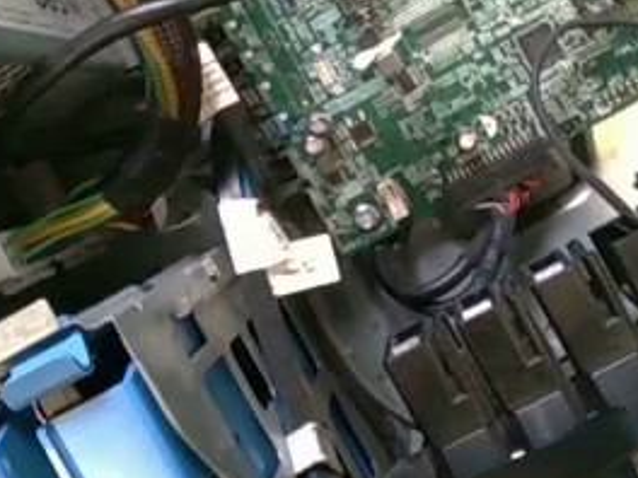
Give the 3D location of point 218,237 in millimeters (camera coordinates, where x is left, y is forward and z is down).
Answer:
(32, 305, 0)

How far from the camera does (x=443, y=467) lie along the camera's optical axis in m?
0.24

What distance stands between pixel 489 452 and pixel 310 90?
0.13 meters

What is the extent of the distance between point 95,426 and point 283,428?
0.07 meters

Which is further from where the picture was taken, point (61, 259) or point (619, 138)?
point (619, 138)

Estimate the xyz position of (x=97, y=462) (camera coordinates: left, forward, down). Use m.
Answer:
(0.042, 0.181, 0.043)

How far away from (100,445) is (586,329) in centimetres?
11.8

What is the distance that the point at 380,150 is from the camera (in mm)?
305

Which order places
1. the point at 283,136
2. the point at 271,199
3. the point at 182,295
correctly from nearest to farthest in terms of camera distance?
the point at 182,295, the point at 271,199, the point at 283,136

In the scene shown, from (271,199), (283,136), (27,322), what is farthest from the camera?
(283,136)

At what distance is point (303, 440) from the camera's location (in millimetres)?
236

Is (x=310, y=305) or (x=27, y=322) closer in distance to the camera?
(x=27, y=322)

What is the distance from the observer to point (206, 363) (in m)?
0.21

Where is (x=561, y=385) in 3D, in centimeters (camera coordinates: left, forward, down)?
(-5.9, 23.3, 3.6)

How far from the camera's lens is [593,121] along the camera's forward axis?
29.7 centimetres

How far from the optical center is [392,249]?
314 millimetres

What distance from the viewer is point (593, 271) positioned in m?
0.23

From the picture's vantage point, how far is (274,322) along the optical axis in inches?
9.82

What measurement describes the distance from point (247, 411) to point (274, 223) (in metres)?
0.05

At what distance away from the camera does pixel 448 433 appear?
0.775 ft

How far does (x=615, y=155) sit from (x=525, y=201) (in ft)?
0.11

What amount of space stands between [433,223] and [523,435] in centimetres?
10.1
